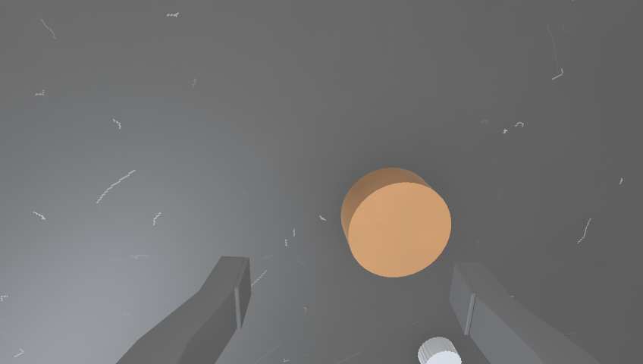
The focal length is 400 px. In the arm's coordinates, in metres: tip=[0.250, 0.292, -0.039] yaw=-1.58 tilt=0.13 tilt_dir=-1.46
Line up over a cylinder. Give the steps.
Cylinder: at (395, 222)
Where the gripper would land: (333, 224)
Error right in the image: about 0.025 m
Error up in the image: about 0.010 m
Image right, in the arm's axes = (cos(yaw), sin(yaw)) = (cos(-1.58), sin(-1.58)) = (-0.009, -1.000)
Image up, in the arm's axes = (-sin(yaw), cos(yaw)) = (1.000, -0.009)
Move = error right * image right + error up * image up = 0.025 * (-0.009, -1.000) + 0.010 * (1.000, -0.009) = (0.010, -0.025) m
Target = tip + move = (0.250, 0.292) + (0.010, -0.025) = (0.260, 0.267) m
Distance to move = sqrt(0.010^2 + (-0.025)^2) = 0.027 m
Already lined up (within 0.02 m)? 0.027 >= 0.02, so no
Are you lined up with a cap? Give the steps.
Cap: at (438, 352)
Where the gripper would land: (333, 224)
Error right in the image: about 0.060 m
Error up in the image: about -0.075 m
Image right, in the arm's axes = (cos(yaw), sin(yaw)) = (cos(-1.58), sin(-1.58)) = (-0.009, -1.000)
Image up, in the arm's axes = (-sin(yaw), cos(yaw)) = (1.000, -0.009)
Move = error right * image right + error up * image up = 0.060 * (-0.009, -1.000) + (-0.075) * (1.000, -0.009) = (-0.076, -0.059) m
Target = tip + move = (0.250, 0.292) + (-0.076, -0.059) = (0.174, 0.233) m
Distance to move = sqrt((-0.076)^2 + (-0.059)^2) = 0.096 m
Lined up (within 0.02 m)? 0.096 >= 0.02, so no
